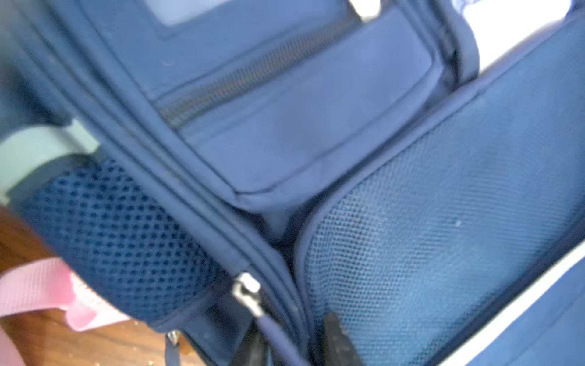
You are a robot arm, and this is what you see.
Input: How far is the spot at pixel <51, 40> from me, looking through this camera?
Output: Approximately 61 millimeters.
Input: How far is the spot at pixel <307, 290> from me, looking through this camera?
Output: Approximately 93 millimeters.
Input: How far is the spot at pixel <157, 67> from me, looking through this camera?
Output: Approximately 71 millimeters.
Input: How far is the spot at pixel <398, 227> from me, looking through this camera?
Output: Approximately 99 millimeters.
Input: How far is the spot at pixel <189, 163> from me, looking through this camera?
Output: Approximately 70 millimeters.
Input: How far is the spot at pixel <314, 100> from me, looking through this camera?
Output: Approximately 84 millimeters.
